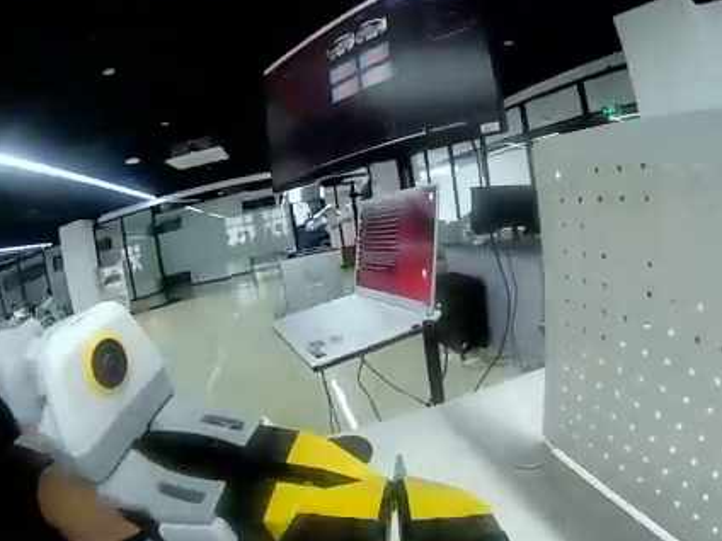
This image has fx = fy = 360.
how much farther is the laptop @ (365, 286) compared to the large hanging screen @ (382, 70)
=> 29.9 cm
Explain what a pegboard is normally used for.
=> A pegboard is normally used for hanging tools or other items on hooks set into its holes.
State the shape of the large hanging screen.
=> Flat and rectangular
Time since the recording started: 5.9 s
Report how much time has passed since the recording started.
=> 5.9 seconds have passed since the recording started.
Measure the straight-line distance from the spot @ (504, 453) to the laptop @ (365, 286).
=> 56.6 cm
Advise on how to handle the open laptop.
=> Close the lid gently, then lift it by its base with support underneath, minding any cables.
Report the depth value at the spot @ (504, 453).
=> 39.2 cm
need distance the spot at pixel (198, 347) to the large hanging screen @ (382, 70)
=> 387.3 cm
